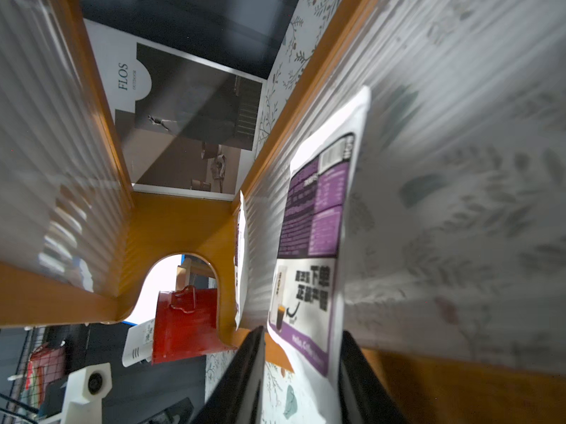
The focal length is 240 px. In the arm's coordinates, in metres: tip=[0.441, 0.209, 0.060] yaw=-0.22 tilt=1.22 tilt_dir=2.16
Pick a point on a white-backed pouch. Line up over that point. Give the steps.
White-backed pouch: pixel (305, 320)
Going straight down, the gripper lands at: (317, 341)
Gap right in the picture ≈ -0.012 m
Gap up in the picture ≈ 0.006 m
Picture right, in the arm's axes = (cos(yaw), sin(yaw)) = (cos(-0.22), sin(-0.22)) = (0.976, -0.218)
Picture up, in the arm's axes = (-sin(yaw), cos(yaw)) = (0.218, 0.976)
Move = gap right · picture right + gap up · picture up = -0.012 · (0.976, -0.218) + 0.006 · (0.218, 0.976) = (-0.010, 0.008) m
New position = tip + move = (0.441, 0.209) + (-0.010, 0.008) = (0.431, 0.217) m
Distance to move = √((-0.010)² + 0.008²) = 0.013 m
Lined up already (within 0.02 m)? 0.013 < 0.02, so yes
